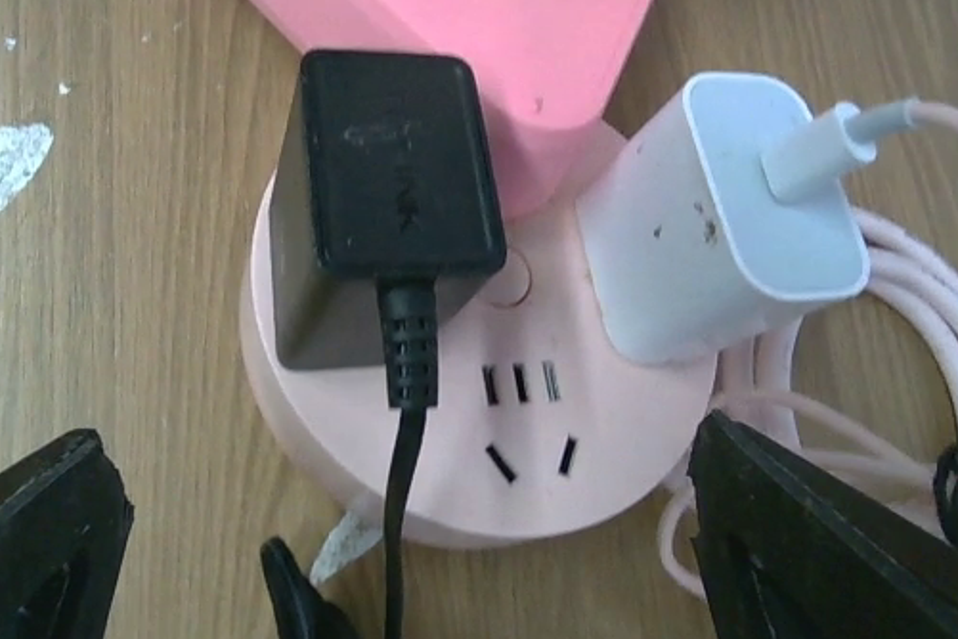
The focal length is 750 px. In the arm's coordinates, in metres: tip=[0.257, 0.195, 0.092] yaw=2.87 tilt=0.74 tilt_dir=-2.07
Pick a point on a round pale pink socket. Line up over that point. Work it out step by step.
Round pale pink socket: at (555, 460)
Spot straight below the gripper: (363, 455)
Gap right in the image ≈ 0.037 m
Gap up in the image ≈ -0.002 m
Image right, in the arm's axes = (cos(yaw), sin(yaw)) = (cos(2.87), sin(2.87)) = (-0.963, 0.268)
Image up, in the arm's axes = (-sin(yaw), cos(yaw)) = (-0.268, -0.963)
Move = gap right × image right + gap up × image up = 0.037 × (-0.963, 0.268) + (-0.002) × (-0.268, -0.963) = (-0.035, 0.012) m
Target = tip + move = (0.257, 0.195) + (-0.035, 0.012) = (0.222, 0.207) m
Length of the move = √((-0.035)² + 0.012²) = 0.037 m
Lined up before moving (within 0.02 m)? 0.037 ≥ 0.02, so no
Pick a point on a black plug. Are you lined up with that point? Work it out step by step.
Black plug: at (381, 190)
Spot straight below the gripper: (363, 455)
Gap right in the image ≈ -0.004 m
Gap up in the image ≈ 0.035 m
Image right, in the arm's axes = (cos(yaw), sin(yaw)) = (cos(2.87), sin(2.87)) = (-0.963, 0.268)
Image up, in the arm's axes = (-sin(yaw), cos(yaw)) = (-0.268, -0.963)
Move = gap right × image right + gap up × image up = -0.004 × (-0.963, 0.268) + 0.035 × (-0.268, -0.963) = (-0.006, -0.035) m
Target = tip + move = (0.257, 0.195) + (-0.006, -0.035) = (0.251, 0.160) m
Length of the move = √((-0.006)² + (-0.035)²) = 0.036 m
Lined up (within 0.02 m)? 0.036 ≥ 0.02, so no
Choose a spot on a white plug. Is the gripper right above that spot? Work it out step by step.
White plug: at (727, 220)
Spot straight below the gripper: (363, 455)
Gap right in the image ≈ 0.054 m
Gap up in the image ≈ 0.036 m
Image right, in the arm's axes = (cos(yaw), sin(yaw)) = (cos(2.87), sin(2.87)) = (-0.963, 0.268)
Image up, in the arm's axes = (-sin(yaw), cos(yaw)) = (-0.268, -0.963)
Move = gap right × image right + gap up × image up = 0.054 × (-0.963, 0.268) + 0.036 × (-0.268, -0.963) = (-0.062, -0.020) m
Target = tip + move = (0.257, 0.195) + (-0.062, -0.020) = (0.195, 0.175) m
Length of the move = √((-0.062)² + (-0.020)²) = 0.065 m
Lined up (within 0.02 m)? 0.065 ≥ 0.02, so no
